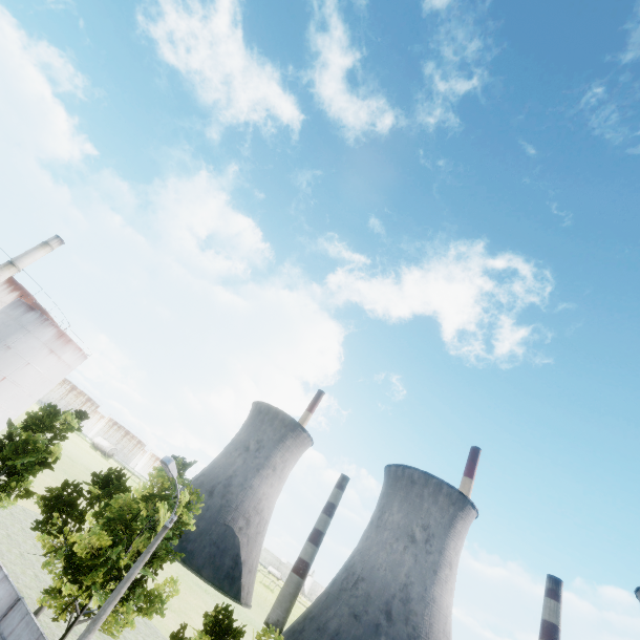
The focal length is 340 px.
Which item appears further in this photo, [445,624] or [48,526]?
[445,624]

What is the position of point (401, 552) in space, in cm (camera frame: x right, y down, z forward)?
(1758, 5037, 7406)

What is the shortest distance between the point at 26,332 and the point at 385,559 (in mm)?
79192

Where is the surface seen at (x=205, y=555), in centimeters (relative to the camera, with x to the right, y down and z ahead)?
(-2695, 5505, 7938)

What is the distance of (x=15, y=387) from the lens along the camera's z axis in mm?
45175

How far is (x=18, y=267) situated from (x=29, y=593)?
3798cm

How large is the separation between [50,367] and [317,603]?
70.6m

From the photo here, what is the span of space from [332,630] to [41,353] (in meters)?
70.7

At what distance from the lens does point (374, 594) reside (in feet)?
225

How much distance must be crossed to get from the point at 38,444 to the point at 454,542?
281 feet

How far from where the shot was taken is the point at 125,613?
603 inches

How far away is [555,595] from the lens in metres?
71.7

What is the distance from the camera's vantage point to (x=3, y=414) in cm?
4517

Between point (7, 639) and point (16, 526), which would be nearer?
point (7, 639)

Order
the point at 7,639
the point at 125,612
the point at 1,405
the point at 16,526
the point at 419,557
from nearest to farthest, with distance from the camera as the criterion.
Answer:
the point at 7,639 < the point at 125,612 < the point at 16,526 < the point at 1,405 < the point at 419,557

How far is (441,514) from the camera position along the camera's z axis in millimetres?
78933

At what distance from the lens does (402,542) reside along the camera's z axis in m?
75.4

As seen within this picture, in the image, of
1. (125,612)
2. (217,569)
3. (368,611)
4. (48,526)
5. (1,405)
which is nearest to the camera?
(125,612)

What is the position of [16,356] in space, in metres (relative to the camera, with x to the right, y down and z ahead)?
(-41.03, 4.85, 45.00)

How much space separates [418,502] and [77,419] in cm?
7853

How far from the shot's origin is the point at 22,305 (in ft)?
156

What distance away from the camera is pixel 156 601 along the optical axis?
16.2 meters
